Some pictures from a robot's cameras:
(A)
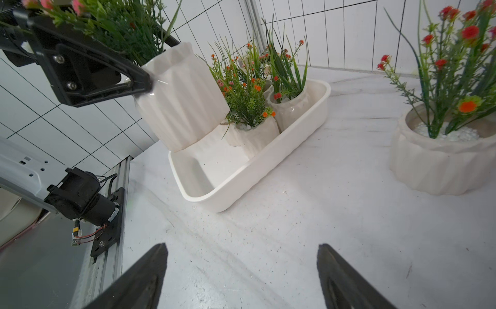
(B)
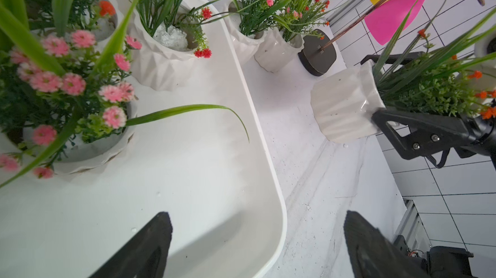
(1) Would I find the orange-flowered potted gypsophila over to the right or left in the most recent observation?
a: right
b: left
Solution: a: right
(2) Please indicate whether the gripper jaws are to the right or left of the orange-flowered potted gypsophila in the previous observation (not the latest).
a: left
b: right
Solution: a: left
